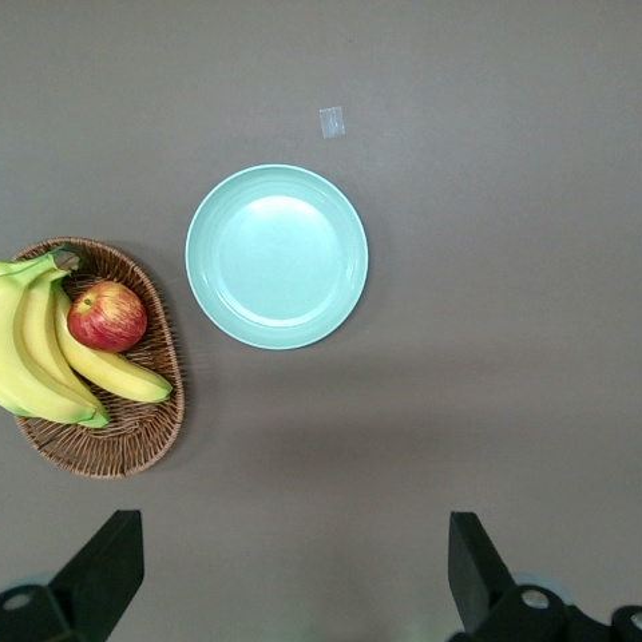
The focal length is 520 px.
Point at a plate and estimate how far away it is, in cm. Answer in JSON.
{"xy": [277, 246], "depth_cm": 57.5}
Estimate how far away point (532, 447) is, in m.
0.60
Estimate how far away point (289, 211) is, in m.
0.57
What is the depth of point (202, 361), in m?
0.61
